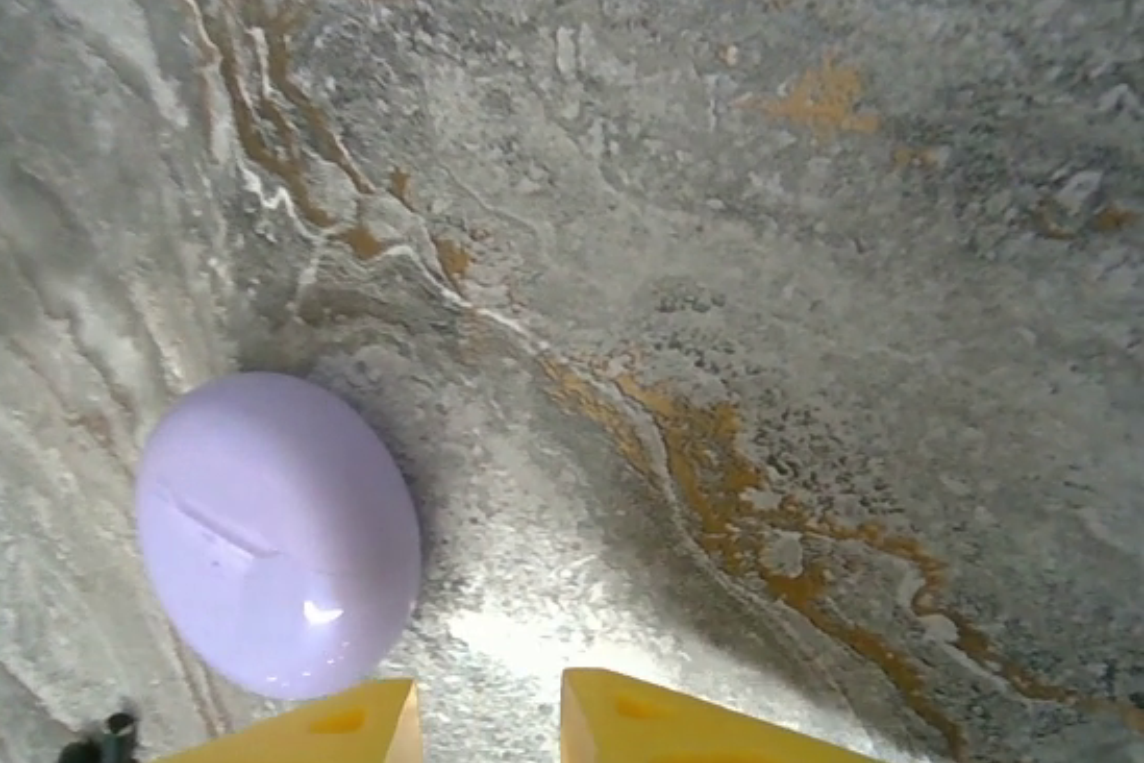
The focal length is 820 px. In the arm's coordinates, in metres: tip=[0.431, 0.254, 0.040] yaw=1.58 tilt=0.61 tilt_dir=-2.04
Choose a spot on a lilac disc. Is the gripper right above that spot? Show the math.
Lilac disc: pixel (276, 515)
Spot straight below the gripper: (571, 633)
Gap right in the picture ≈ -0.032 m
Gap up in the picture ≈ 0.018 m
Picture right, in the arm's axes = (cos(yaw), sin(yaw)) = (cos(1.58), sin(1.58)) = (-0.009, 1.000)
Picture up, in the arm's axes = (-sin(yaw), cos(yaw)) = (-1.000, -0.009)
Move = gap right × picture right + gap up × picture up = -0.032 × (-0.009, 1.000) + 0.018 × (-1.000, -0.009) = (-0.018, -0.032) m
Goal = tip + move = (0.431, 0.254) + (-0.018, -0.032) = (0.413, 0.222) m
Distance to move = √((-0.018)² + (-0.032)²) = 0.037 m
Lined up (within 0.02 m)? 0.037 ≥ 0.02, so no
